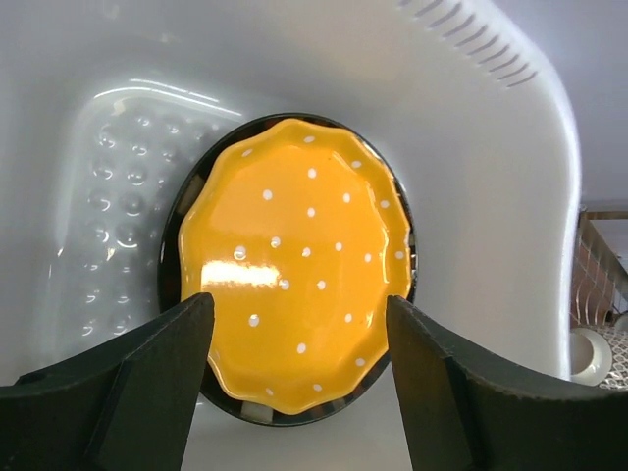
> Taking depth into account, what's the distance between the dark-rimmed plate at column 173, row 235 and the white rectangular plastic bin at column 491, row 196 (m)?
0.244
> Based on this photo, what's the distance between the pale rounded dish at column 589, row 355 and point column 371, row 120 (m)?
0.369
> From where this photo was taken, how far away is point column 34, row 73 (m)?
0.181
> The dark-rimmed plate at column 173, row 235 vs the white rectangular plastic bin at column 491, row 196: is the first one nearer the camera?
Yes.
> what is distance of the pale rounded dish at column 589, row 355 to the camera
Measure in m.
0.427
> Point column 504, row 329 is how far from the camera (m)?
0.295
